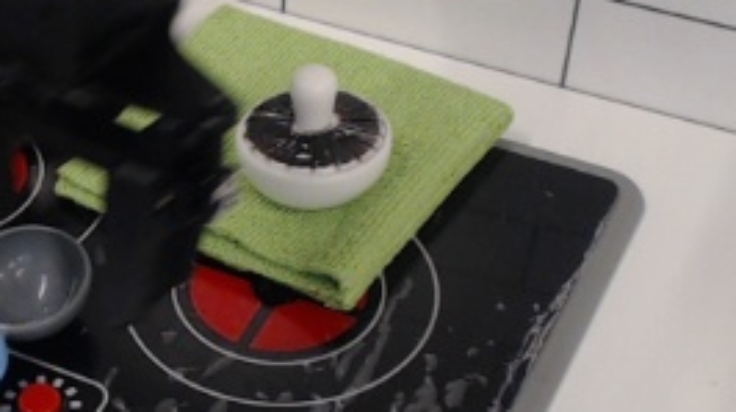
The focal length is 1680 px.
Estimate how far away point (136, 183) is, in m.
0.39
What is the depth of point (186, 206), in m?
0.40
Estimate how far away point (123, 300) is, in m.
0.42
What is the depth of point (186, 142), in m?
0.39
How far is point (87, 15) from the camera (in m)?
0.38
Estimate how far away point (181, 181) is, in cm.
39.1
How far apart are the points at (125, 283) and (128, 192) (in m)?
0.03
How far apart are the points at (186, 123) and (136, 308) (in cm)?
5.1
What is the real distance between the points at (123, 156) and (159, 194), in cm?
1.9
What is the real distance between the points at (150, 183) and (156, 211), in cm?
0.8
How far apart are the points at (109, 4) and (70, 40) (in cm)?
1.3
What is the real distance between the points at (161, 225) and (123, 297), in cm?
3.0
